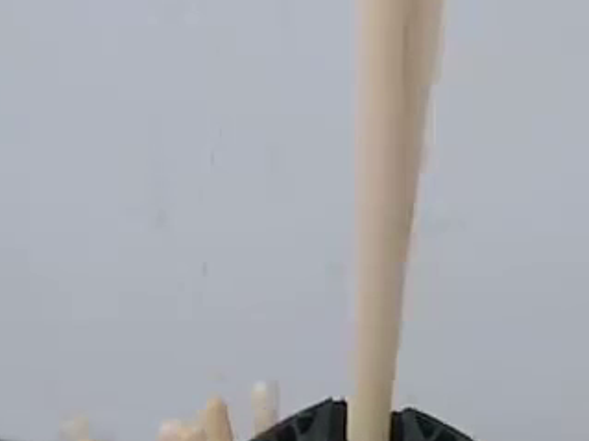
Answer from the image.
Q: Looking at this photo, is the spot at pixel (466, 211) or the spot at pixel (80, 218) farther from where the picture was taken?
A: The spot at pixel (80, 218)
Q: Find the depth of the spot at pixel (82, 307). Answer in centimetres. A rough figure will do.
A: Approximately 43cm
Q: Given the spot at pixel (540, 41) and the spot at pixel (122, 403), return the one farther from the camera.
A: The spot at pixel (122, 403)
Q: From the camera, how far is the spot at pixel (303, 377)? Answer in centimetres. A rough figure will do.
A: Approximately 40cm
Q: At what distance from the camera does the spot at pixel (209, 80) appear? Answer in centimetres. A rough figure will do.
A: Approximately 37cm
